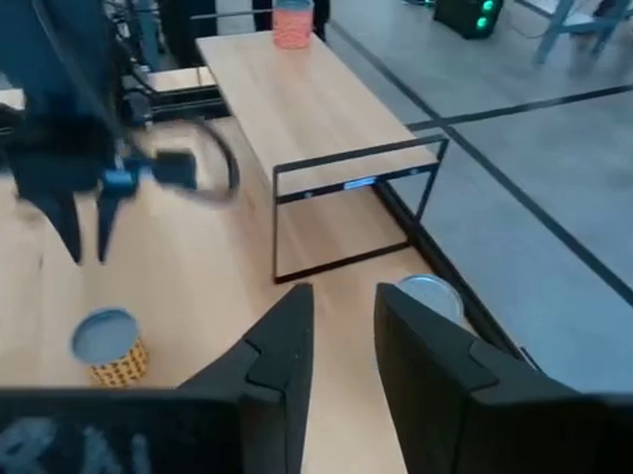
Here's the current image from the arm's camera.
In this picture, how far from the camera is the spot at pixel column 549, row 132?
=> 2.515 meters
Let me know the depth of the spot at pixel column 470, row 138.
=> 2.391 meters
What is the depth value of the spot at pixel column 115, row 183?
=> 0.305 meters
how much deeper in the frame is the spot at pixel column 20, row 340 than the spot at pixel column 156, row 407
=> 0.423 meters
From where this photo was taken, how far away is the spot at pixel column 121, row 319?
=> 0.423 meters
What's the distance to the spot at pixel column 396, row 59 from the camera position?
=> 3.043 meters
